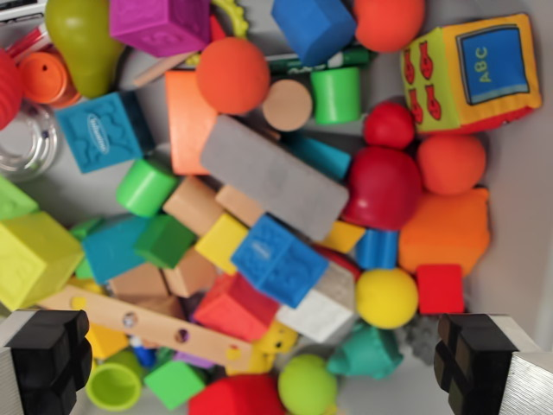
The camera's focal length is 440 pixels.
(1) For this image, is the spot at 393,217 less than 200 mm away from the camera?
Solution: no
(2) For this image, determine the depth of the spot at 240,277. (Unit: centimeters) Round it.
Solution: The spot at 240,277 sits about 41 cm away.
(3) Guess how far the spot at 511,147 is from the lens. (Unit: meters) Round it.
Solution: The spot at 511,147 sits about 0.38 m away.
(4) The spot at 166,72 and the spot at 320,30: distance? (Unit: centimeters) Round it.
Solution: Roughly 14 cm.
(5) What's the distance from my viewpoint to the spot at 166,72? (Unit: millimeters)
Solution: It's 382 mm away.
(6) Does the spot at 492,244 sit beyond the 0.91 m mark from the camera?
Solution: no
